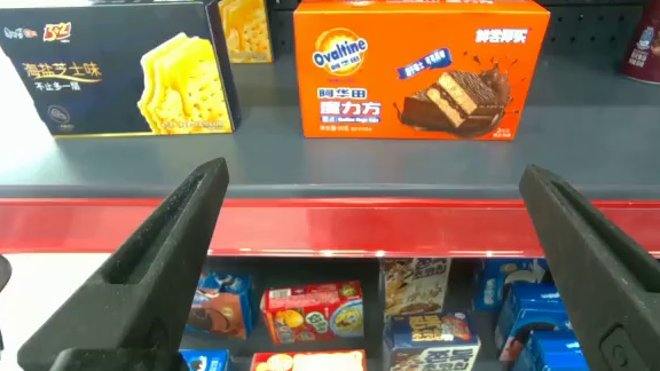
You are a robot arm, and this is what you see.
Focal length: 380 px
- Of the spot at 489,75 and the spot at 80,302, which is a longer way from the camera? Format: JSON
- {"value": "spot at 489,75"}
- ok so the spot at 246,358 and the orange box at 419,69, which one is further away from the camera in this shot
Format: JSON
- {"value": "spot at 246,358"}
- what is the distance from camera to the spot at 229,292 minus the distance to the spot at 588,247
Answer in cm. Format: JSON
- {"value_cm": 38.5}
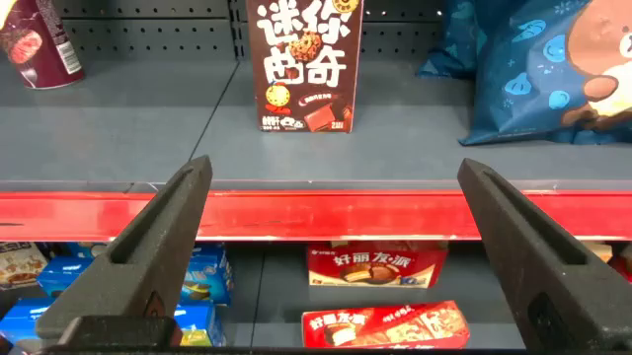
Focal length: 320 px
- Of the spot at 535,54 and the spot at 409,19, which is a longer way from the camera? Format: JSON
- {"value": "spot at 409,19"}
- ok so the spot at 244,80 and the brown cookie box at 303,64, which one is further away from the camera in this shot
Format: JSON
- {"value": "spot at 244,80"}
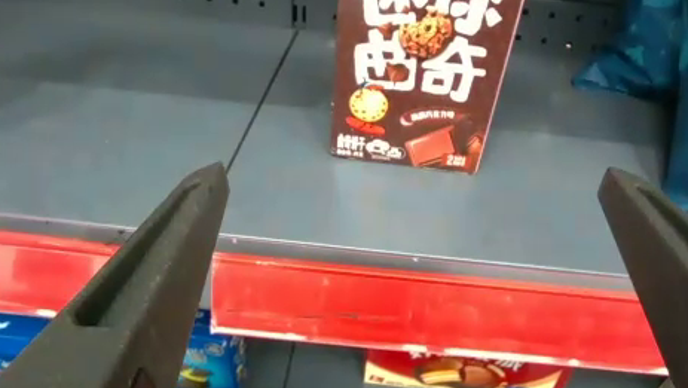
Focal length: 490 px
- Of the spot at 73,141 and the spot at 2,231, which is a longer way from the camera? Format: JSON
- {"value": "spot at 73,141"}
- ok so the spot at 385,91 and the spot at 180,246, which one is further away from the camera in this shot
Format: JSON
- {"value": "spot at 385,91"}
